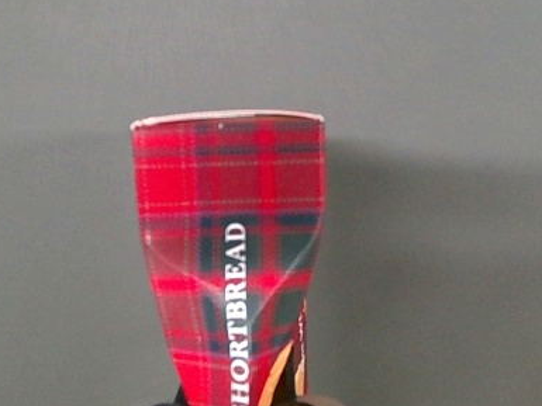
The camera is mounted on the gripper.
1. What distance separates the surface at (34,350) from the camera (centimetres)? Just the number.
36.6
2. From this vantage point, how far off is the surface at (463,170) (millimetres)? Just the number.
331
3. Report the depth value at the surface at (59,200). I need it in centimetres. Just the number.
33.6
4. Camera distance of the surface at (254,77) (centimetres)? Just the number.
31.5
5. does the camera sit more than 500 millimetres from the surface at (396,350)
no
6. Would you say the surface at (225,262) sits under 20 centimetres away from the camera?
yes
